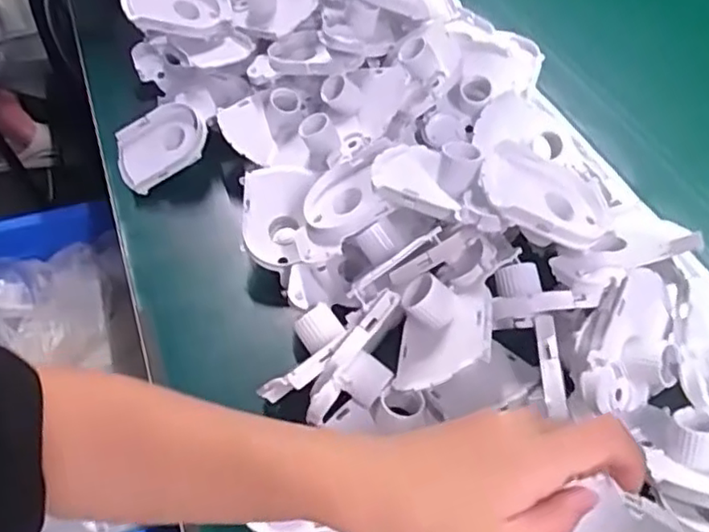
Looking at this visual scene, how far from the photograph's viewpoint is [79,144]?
133.9 cm

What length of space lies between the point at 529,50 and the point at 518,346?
0.934ft

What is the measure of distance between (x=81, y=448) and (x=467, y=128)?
377 millimetres

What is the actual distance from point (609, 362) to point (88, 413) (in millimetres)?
284

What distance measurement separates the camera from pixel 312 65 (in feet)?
1.804

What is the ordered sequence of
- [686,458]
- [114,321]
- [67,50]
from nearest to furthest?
[686,458], [114,321], [67,50]

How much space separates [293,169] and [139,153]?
0.152 meters

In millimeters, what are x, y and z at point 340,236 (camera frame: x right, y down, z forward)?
(-9, -20, 433)

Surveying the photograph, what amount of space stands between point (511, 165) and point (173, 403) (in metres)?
0.245

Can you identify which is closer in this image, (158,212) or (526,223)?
(526,223)

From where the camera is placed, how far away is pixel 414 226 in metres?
0.440

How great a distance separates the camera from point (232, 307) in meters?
0.486

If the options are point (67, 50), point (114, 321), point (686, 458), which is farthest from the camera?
point (67, 50)

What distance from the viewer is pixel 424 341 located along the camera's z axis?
0.402 meters

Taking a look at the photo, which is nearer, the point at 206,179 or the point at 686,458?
the point at 686,458

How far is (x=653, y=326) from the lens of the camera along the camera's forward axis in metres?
0.408

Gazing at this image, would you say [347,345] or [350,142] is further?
[350,142]

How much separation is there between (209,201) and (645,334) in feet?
1.185

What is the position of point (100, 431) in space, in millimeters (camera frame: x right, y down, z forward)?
(-125, 81, 317)

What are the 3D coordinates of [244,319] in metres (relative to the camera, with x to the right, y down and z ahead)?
(-0.082, 0.040, 0.482)

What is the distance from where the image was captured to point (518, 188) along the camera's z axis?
0.405 meters

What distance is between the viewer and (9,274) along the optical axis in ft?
2.377

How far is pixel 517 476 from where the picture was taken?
26.2 centimetres
